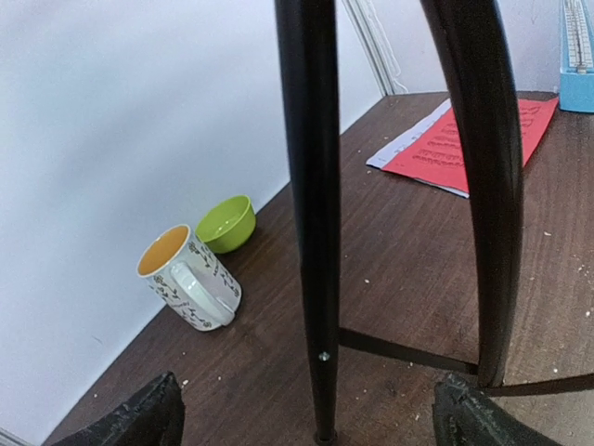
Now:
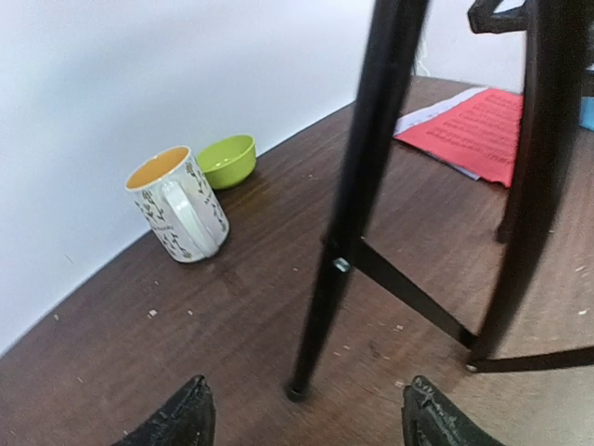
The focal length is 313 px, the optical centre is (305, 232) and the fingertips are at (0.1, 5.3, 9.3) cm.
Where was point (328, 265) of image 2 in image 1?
[314, 357]
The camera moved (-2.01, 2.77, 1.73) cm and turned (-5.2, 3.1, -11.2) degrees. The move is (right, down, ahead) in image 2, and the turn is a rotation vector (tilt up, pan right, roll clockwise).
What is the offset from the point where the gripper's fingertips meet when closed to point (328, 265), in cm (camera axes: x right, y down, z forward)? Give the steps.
Same point in image 1: (314, 357)
Lens distortion: too large to triangulate
Depth by eye ≈ 10.9 cm
Right of the camera = (x − centre x) × depth / focal length = (328 − 305) × 10.9 / 313 = 0.8 cm
Down from the camera = (y − centre y) × depth / focal length = (265 − 232) × 10.9 / 313 = 1.1 cm
From the fingertips = (right, down, depth) − fingertips = (0.8, 1.1, 10.9) − (0.1, 5.3, 9.3) = (0.7, -4.2, 1.6) cm
If I closed now, would that point be between the fingertips? no
